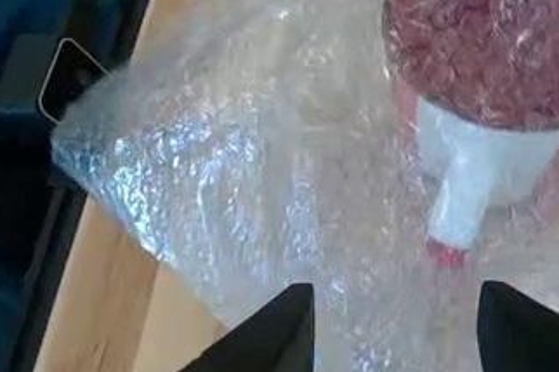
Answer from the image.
### What is the lateral distance, with direction, from the gripper tips to the bubble wrap at <236, 143>, in inches?
Left by 2.6 inches.

### Robot self-check: advance 10 inches in gripper direction; still short of the bubble wrap at <236, 143>? Write 1 for yes and 0 for no.
0

